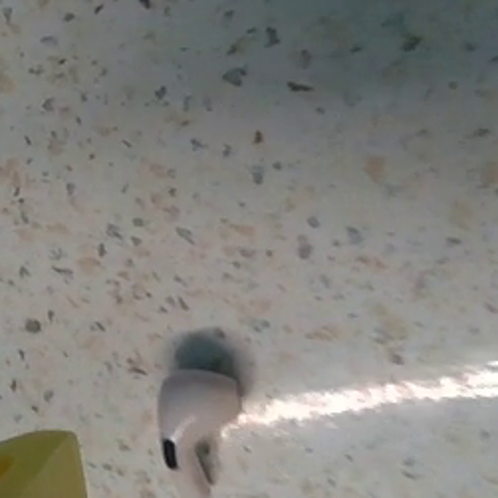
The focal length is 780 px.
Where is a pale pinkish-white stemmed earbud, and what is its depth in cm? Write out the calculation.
Position in the image: (199, 401)
Edge pixels: (173, 475), (210, 372)
Span in the image = √((210 − 173)² + (475 − 372)²) = 109 px
Actual span ≈ 2.1 cm
Depth = focal length × actual span ÷ span in the image = 780 × 2.1 ÷ 109 = 15.0 cm
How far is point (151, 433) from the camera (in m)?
0.164
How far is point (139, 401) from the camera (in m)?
0.163
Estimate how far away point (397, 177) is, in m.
0.138
